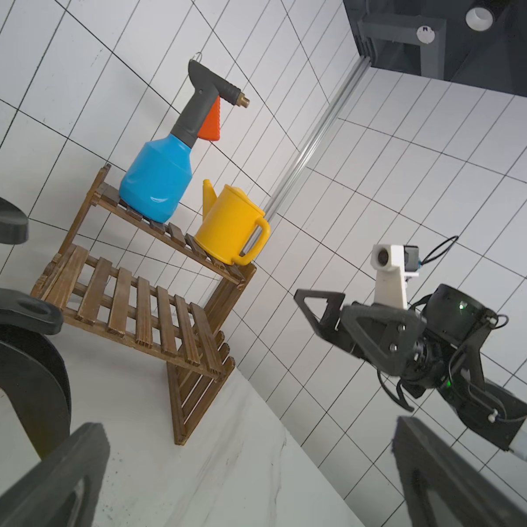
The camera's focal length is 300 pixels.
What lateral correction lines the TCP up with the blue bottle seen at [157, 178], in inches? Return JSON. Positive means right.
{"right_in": -4.7}
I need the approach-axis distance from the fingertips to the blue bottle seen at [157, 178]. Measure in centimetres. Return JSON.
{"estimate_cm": 40.3}
